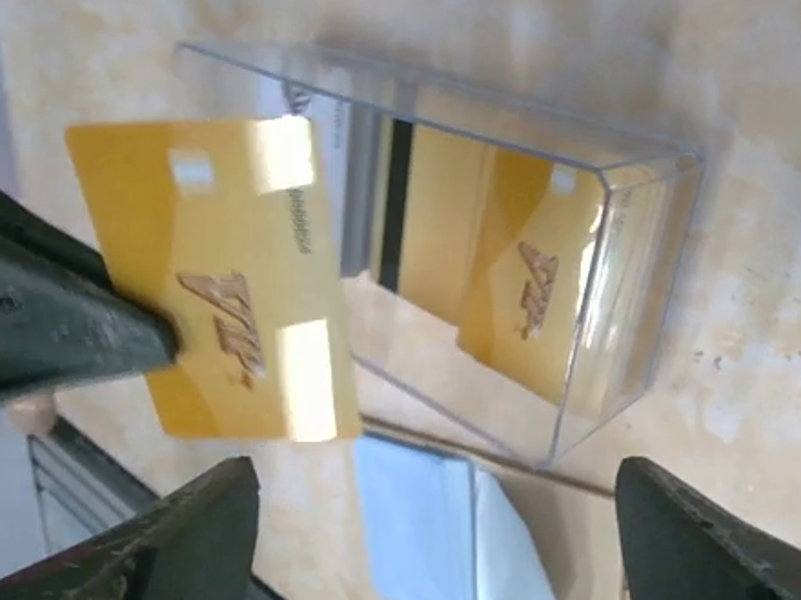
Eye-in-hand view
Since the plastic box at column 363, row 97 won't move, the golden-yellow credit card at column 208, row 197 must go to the right in the image to meet it.
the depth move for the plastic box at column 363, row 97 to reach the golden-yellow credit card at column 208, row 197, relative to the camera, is closer
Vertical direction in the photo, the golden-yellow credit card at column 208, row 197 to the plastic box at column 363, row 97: up.
